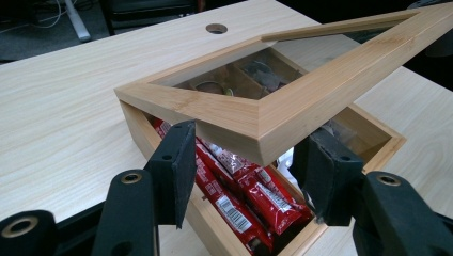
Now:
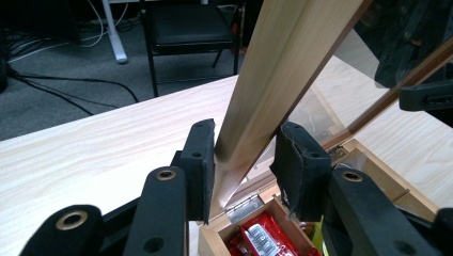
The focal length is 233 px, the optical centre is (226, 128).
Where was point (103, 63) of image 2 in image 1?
[65, 43]
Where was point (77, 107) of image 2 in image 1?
hidden
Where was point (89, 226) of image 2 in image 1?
on the gripper
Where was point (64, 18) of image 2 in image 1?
out of view
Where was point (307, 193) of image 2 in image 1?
on the gripper
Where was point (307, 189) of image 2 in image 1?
on the gripper
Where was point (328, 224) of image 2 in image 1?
on the gripper
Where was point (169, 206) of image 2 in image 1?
on the gripper
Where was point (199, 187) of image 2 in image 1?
on the gripper
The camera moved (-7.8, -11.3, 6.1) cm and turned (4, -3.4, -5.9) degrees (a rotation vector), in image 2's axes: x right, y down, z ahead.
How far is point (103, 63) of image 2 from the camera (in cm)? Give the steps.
Match in image 1: (65, 43)
Lens distortion: small
Corrected for the turn = (65, 43) rotated by (-4, 3.4, 5.9) degrees = (96, 49)
Disparity in y = 49 - 63 = -14 px
Pixels from centre = 49 - 128 = -79 px
Depth = (focal length * move down - pixels from centre * move ahead) / disparity = (233 * (-11.3) - (-79) * 6.1) / (-14) = (-2632.9 - (-481.9)) / (-14) = -2151 / (-14) = 153.6 cm
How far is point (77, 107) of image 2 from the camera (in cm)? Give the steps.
Match in image 1: hidden, so can't triangulate
Depth by eye ≈ 122.7 cm
